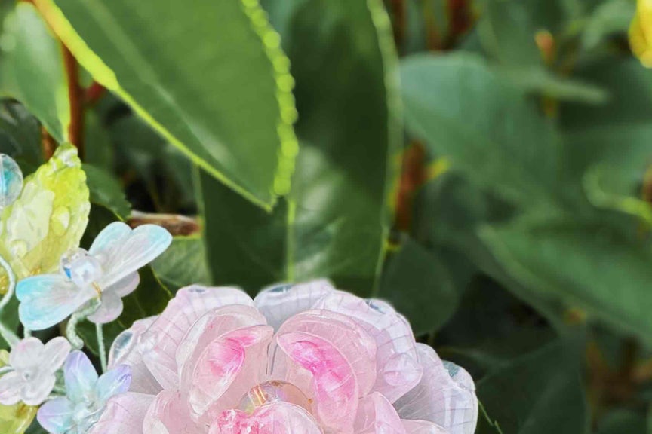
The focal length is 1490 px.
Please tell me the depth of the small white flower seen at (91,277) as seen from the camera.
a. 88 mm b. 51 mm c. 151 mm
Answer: c.
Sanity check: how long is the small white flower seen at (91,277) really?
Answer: 17 mm
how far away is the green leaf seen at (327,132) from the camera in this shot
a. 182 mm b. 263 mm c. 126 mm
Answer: a.
